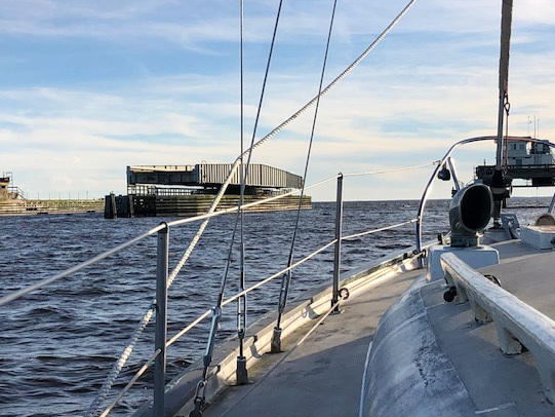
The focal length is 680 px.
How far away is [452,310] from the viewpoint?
2.42m

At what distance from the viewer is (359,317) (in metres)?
5.32

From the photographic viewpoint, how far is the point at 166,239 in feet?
7.81

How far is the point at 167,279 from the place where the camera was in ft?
8.15

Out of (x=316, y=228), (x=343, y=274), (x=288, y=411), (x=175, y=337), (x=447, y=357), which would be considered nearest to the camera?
(x=447, y=357)

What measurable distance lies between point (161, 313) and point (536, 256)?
1.73 m

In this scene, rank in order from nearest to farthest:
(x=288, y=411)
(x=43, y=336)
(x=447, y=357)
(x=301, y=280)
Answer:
(x=447, y=357) < (x=288, y=411) < (x=43, y=336) < (x=301, y=280)

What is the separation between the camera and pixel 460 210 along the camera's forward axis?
429 cm

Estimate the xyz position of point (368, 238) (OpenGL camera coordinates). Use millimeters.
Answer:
(3903, -1296, -29246)

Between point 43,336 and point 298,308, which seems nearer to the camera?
point 298,308

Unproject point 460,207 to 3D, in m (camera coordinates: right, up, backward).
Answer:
(1.16, 0.00, -4.33)

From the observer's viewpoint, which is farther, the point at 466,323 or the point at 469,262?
the point at 469,262

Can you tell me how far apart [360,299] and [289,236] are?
3099cm

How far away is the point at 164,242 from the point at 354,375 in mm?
1886

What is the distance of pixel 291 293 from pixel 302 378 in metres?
8.59

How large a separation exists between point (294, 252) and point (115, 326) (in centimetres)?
1391

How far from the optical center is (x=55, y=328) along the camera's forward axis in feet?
34.7

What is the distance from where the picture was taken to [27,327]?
1064 centimetres

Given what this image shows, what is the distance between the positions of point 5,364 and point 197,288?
6.45m

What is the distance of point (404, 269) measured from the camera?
25.9 ft

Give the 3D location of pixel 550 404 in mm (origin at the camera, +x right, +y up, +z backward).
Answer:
(573, -410, -1433)

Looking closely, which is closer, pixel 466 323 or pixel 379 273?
pixel 466 323

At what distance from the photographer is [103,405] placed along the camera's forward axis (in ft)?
21.4
